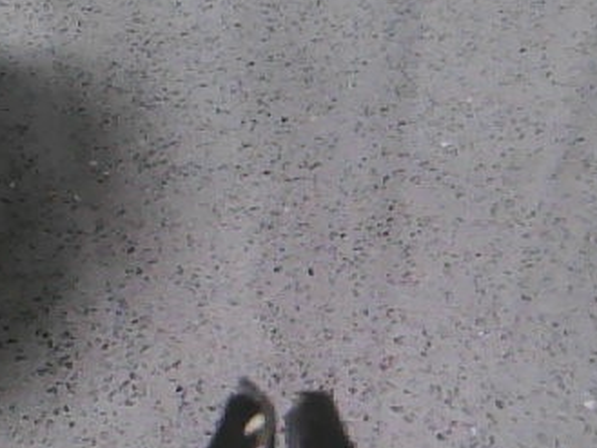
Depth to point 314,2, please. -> Approximately 16.2 inches.
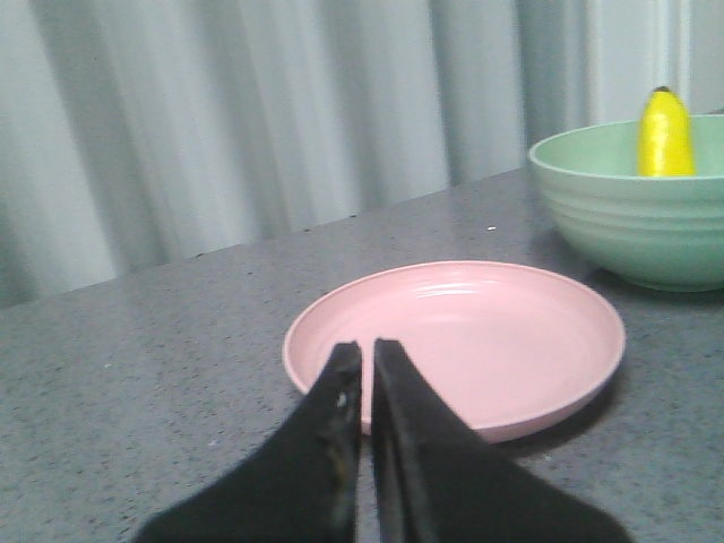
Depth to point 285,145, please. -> Approximately 26.3 inches.
